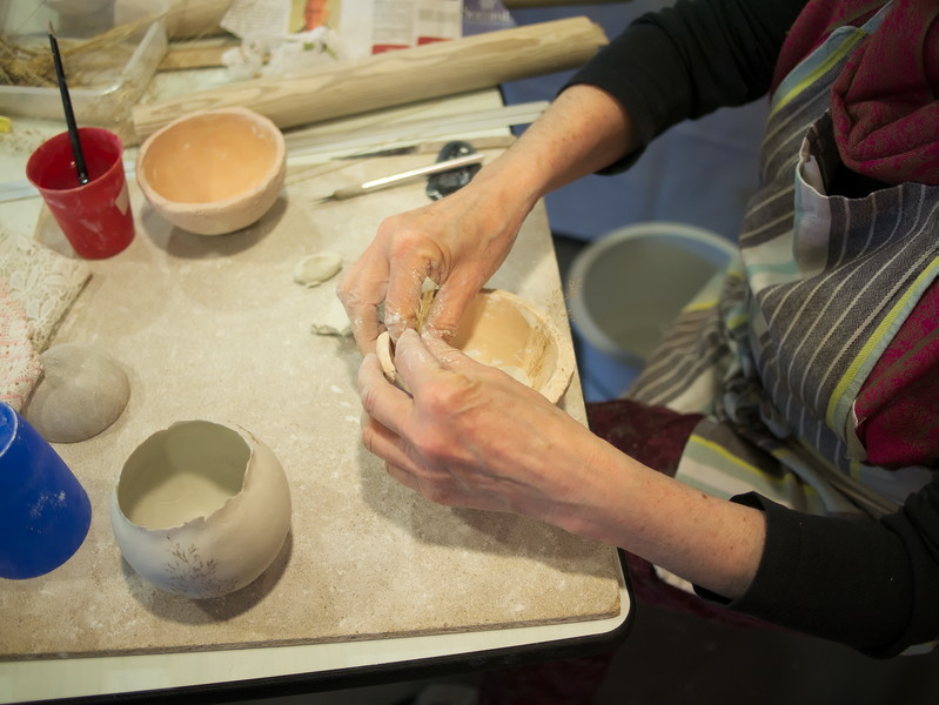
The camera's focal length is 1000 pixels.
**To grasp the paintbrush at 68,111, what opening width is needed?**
around 0.6 centimetres

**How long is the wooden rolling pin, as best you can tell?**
around 39.4 centimetres

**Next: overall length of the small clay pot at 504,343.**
around 12.3 centimetres

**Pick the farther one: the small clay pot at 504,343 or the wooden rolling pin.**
the wooden rolling pin

